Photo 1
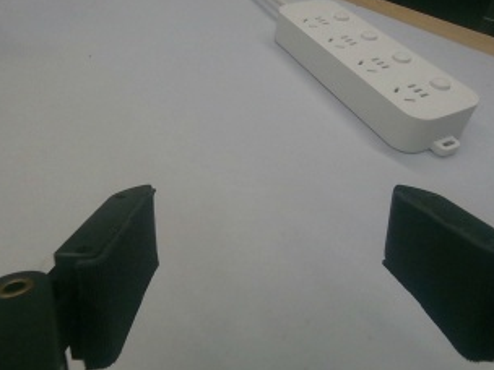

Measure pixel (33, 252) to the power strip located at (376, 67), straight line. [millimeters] 270 mm
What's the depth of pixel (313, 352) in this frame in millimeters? 163 mm
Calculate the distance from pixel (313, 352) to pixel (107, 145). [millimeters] 187 mm
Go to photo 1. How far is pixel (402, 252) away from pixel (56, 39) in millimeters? 385 mm
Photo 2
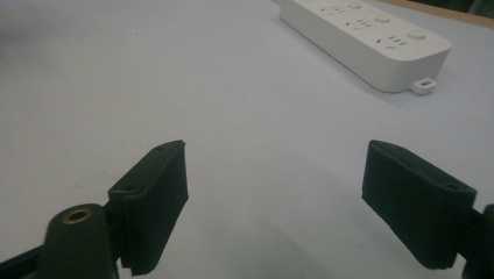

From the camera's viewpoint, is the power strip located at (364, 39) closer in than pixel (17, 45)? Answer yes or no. yes
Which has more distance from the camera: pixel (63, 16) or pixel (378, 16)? pixel (63, 16)
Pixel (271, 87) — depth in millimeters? 229 mm
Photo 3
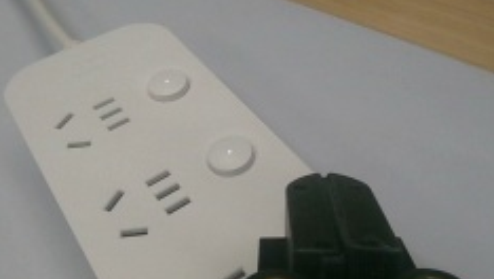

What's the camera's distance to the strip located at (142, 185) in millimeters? 138 mm
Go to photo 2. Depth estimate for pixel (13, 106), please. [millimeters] 217 mm
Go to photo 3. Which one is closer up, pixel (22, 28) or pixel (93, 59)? pixel (93, 59)
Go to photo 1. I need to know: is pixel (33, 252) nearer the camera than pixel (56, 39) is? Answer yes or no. yes
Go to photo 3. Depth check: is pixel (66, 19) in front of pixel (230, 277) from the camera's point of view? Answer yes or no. no
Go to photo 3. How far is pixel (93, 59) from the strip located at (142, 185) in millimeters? 67 mm
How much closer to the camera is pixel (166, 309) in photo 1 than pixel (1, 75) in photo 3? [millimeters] 62 mm
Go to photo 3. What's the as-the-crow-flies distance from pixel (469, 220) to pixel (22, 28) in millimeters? 242 mm
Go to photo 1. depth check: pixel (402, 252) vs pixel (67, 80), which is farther pixel (67, 80)
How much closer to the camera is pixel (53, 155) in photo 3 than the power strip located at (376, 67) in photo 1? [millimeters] 131 mm
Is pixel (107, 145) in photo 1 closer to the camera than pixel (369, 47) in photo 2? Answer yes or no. no
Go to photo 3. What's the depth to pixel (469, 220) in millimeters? 156 mm
